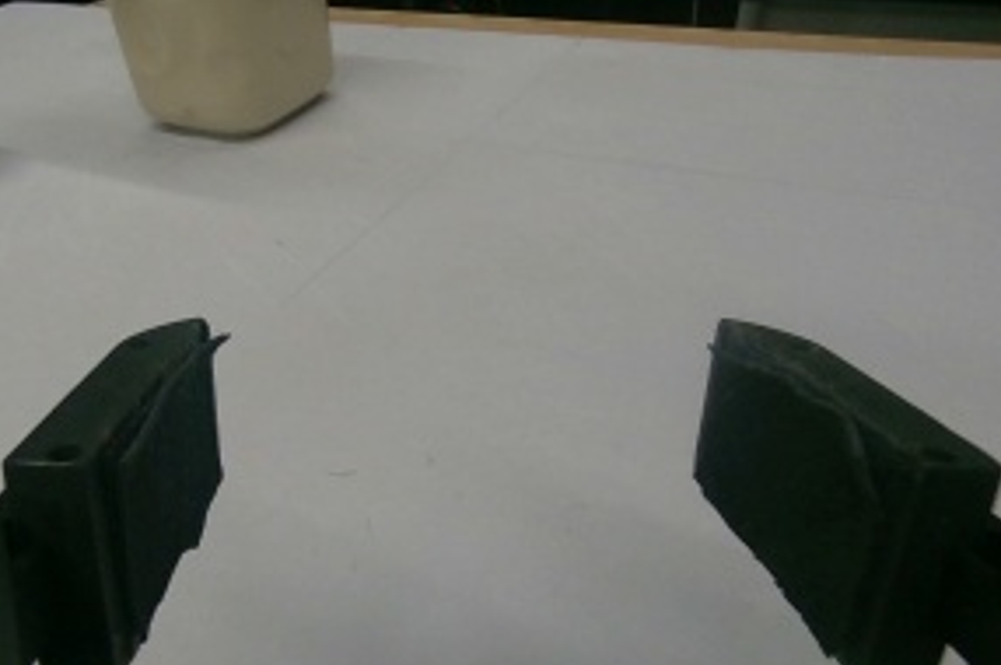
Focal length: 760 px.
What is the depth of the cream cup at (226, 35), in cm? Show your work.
Actual size ≈ 9.7 cm
Opposite edges: (117, 35), (330, 35)
Size in pixels = 330 - 117 = 213 px
Distance = focal length * actual size / size in pixels = 760 * 9.7 / 213 = 34.6 cm
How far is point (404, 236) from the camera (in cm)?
27.0
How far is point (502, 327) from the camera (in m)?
0.223
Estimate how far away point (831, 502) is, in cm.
7.6
